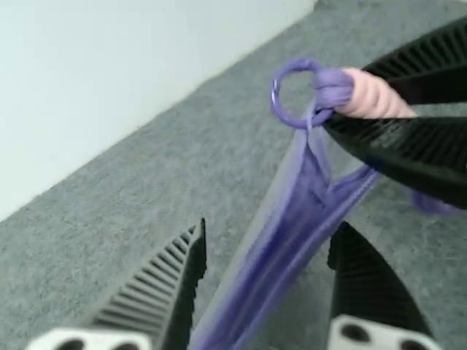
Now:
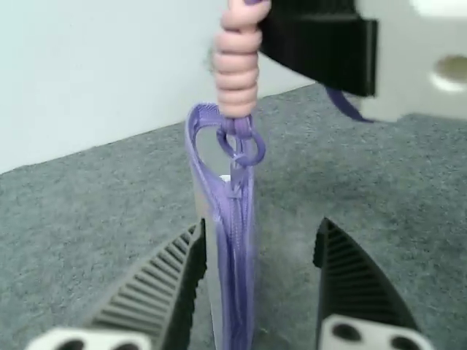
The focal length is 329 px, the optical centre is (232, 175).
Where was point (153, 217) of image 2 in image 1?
[119, 257]
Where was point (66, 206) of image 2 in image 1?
[21, 276]
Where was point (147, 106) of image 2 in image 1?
[79, 134]
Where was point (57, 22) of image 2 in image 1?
out of view
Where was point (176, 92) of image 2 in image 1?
[106, 107]
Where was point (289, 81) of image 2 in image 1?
[227, 55]
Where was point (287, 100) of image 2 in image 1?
[231, 76]
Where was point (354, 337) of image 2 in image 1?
on the gripper
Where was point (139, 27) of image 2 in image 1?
[31, 50]
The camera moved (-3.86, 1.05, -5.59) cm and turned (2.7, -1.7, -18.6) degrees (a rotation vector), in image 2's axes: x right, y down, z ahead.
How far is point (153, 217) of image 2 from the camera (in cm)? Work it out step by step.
Match in image 1: (119, 257)
Lens distortion: small
Corrected for the turn = (119, 257) rotated by (-2.7, 1.7, 18.6) degrees = (106, 233)
Shift in x = 106 - 153 = -47 px
Pixels from centre = 106 - 232 = -126 px
Depth = (focal length * move right - pixels from centre * move ahead) / shift = (329 * (-3.86) - (-126) * (-5.59)) / (-47) = (-1269.94 - 704.34) / (-47) = -1974.28 / (-47) = 42.0 cm
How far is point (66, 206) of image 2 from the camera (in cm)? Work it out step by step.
Match in image 1: (21, 276)
Lens distortion: small
Corrected for the turn = (21, 276) rotated by (-2.7, 1.7, 18.6) degrees = (9, 220)
Shift in x = 9 - 66 = -57 px
Pixels from centre = 9 - 232 = -223 px
Depth = (focal length * move right - pixels from centre * move ahead) / shift = (329 * (-3.86) - (-223) * (-5.59)) / (-57) = (-1269.94 - 1246.57) / (-57) = -2516.51 / (-57) = 44.1 cm
